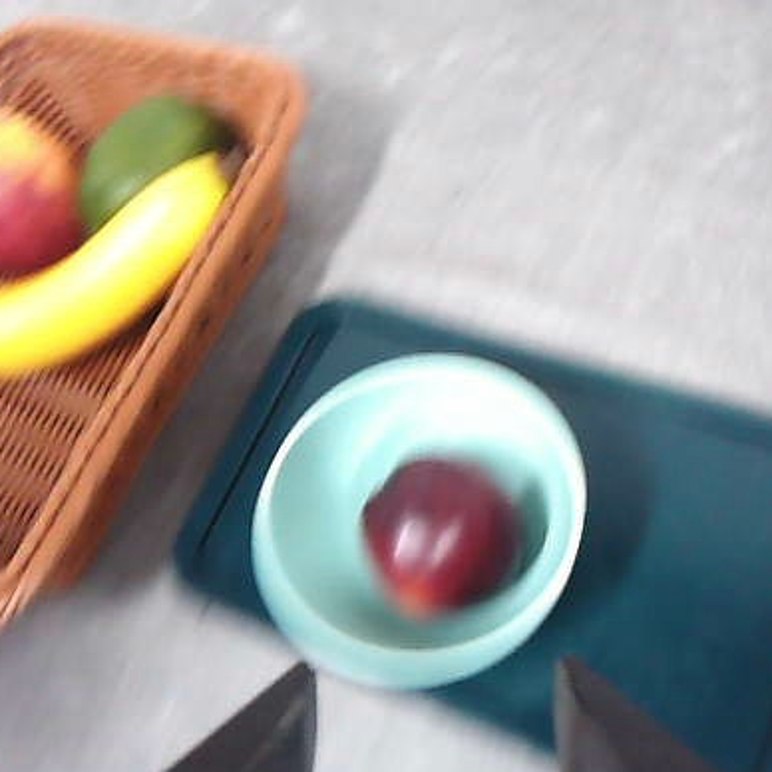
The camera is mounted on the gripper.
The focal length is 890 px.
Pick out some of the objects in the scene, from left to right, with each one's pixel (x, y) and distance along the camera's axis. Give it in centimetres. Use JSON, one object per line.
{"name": "green avocado", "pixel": [150, 138], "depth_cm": 40.4}
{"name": "light turquoise bowl", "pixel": [315, 578], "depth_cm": 33.9}
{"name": "dark red apple", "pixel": [440, 536], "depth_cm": 31.8}

